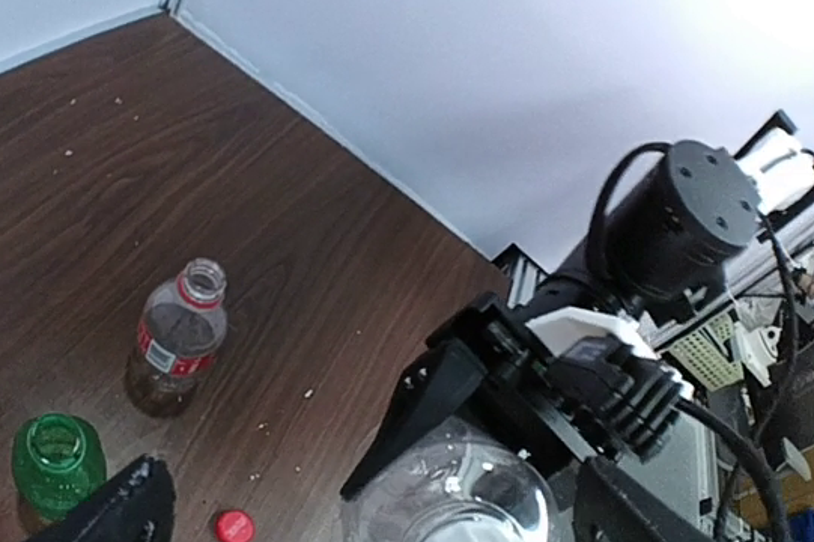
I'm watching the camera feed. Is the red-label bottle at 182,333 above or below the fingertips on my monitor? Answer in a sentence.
In the image, the red-label bottle at 182,333 is above the fingertips.
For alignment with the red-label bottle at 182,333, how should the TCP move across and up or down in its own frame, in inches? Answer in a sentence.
To line the gripper up with the red-label bottle at 182,333 in its own frame, it should move 5.0 in to the left and 4.2 in down.
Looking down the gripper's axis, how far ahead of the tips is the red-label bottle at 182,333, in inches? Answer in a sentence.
The forward distance from the fingertips along the gripper's axis to the red-label bottle at 182,333 is 7.6 in.
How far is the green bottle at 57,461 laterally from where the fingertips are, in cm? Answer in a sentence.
The TCP must translate sideways to align with the green bottle at 57,461, by 15.3 cm to the left.
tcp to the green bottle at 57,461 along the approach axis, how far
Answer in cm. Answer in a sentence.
The axial distance from the jaws to the green bottle at 57,461 is 6.9 cm.
